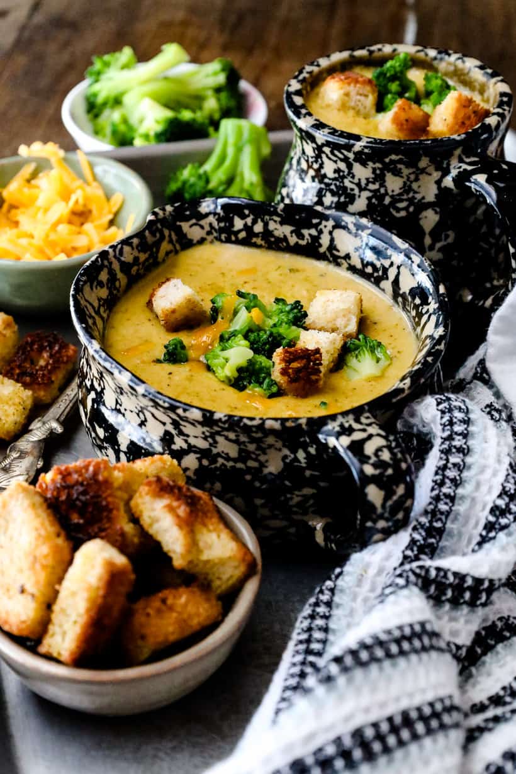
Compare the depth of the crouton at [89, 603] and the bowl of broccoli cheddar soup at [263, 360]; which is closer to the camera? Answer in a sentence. The nearer to the camera, of the crouton at [89, 603] and the bowl of broccoli cheddar soup at [263, 360], is the crouton.
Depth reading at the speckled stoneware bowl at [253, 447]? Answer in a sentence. The speckled stoneware bowl at [253, 447] sits 42.1 cm from the camera.
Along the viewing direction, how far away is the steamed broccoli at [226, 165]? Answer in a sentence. In this image, the depth of the steamed broccoli at [226, 165] is roughly 60.8 cm.
